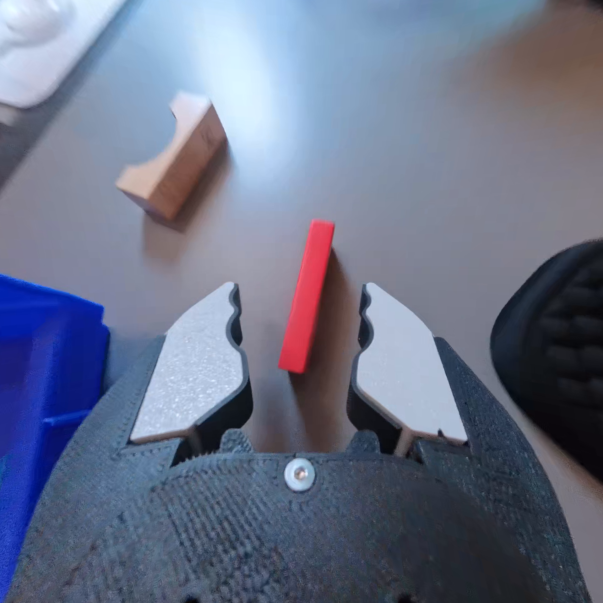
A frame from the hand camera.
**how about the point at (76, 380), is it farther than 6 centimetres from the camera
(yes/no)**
yes

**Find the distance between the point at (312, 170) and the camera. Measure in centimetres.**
Depth: 19.8 centimetres.

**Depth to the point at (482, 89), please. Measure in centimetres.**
20.0 centimetres from the camera.

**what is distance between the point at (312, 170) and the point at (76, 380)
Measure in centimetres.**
That's roughly 20.6 centimetres.

